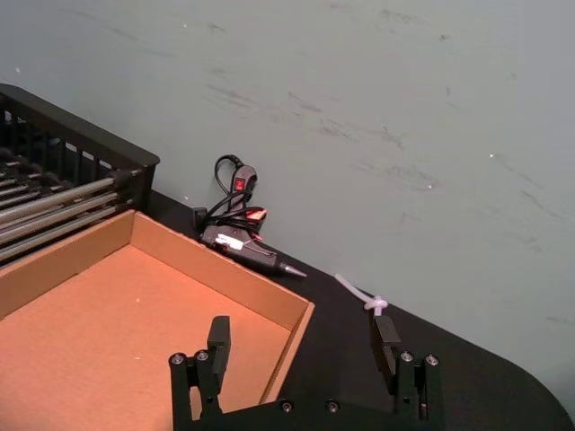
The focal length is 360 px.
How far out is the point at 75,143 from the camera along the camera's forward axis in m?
0.35

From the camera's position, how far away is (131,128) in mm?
457

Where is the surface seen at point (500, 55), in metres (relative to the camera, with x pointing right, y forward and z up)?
(0.183, 0.304, 0.144)

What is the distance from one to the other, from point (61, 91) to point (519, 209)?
57.4cm

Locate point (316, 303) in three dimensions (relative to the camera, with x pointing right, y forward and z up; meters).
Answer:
(0.029, 0.384, -0.089)

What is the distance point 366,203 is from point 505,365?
242mm

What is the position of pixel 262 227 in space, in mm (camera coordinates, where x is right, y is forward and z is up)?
(-34, 443, -8)

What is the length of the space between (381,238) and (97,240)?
0.29 metres

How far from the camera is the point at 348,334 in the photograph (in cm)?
35.7

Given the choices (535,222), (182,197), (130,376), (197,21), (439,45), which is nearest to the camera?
(130,376)

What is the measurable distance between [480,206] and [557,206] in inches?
2.58

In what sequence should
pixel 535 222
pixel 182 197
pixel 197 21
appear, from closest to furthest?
pixel 535 222
pixel 197 21
pixel 182 197

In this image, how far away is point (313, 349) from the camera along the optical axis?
1.065ft

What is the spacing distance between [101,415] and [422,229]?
12.81 inches

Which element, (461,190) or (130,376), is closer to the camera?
(130,376)

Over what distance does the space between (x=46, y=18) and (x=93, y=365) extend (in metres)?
0.45

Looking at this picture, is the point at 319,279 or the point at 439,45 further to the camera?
the point at 319,279

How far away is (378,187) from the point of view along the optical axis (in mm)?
378

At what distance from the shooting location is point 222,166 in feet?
1.41

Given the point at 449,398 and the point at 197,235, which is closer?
the point at 449,398

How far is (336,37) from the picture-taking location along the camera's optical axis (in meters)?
0.34

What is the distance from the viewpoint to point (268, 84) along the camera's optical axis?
0.38m

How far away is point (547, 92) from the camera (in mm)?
303
